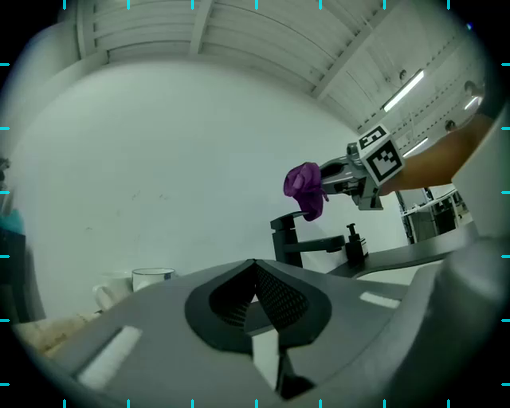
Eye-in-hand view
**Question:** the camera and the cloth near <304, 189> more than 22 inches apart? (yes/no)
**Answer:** No.

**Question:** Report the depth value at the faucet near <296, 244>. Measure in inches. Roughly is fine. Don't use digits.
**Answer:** Eight inches.

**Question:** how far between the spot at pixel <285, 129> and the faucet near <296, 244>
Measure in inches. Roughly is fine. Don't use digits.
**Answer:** Twenty-four inches.

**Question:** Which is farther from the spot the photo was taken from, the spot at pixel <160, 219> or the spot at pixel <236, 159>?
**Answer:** The spot at pixel <236, 159>.

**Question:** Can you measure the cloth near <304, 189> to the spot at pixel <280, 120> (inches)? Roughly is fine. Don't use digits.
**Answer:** Twenty-three inches.

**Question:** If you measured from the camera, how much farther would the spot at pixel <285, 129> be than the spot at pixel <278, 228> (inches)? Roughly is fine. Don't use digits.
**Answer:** Thirteen inches.

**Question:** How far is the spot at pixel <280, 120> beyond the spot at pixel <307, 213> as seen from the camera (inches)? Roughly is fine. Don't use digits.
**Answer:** Fourteen inches.

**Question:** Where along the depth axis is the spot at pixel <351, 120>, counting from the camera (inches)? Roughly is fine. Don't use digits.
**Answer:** Ninety-two inches.

